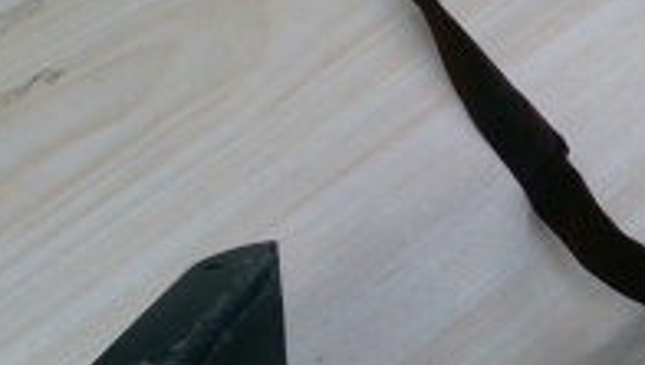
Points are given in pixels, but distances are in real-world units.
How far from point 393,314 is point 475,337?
0.019 meters

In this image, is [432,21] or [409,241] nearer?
[409,241]

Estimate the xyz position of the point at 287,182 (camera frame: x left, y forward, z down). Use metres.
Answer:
(0.007, 0.176, 0.000)

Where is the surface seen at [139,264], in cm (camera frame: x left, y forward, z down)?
(4.0, 17.2, 1.9)

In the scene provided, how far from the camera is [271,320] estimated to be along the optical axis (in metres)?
0.094

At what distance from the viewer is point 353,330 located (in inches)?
6.06

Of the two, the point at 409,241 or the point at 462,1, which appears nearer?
the point at 409,241

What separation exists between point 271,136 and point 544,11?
0.079 metres

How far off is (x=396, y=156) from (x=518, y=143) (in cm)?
2.9

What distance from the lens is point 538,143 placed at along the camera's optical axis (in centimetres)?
16.3

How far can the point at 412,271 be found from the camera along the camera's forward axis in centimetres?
15.8

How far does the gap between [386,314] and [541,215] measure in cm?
4.2

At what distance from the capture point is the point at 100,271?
0.569 feet

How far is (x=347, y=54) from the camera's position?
191mm

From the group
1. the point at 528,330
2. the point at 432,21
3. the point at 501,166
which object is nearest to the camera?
the point at 528,330

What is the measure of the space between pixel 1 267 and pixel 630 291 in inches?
5.51

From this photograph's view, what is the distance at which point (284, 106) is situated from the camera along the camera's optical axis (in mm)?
187

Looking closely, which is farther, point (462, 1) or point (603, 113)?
point (462, 1)

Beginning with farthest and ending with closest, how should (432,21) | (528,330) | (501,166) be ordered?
1. (432,21)
2. (501,166)
3. (528,330)

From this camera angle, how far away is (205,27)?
204mm

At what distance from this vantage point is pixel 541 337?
0.474 feet

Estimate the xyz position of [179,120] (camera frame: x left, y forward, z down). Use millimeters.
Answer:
(34, 190, -15)

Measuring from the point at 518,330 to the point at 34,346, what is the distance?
0.343ft
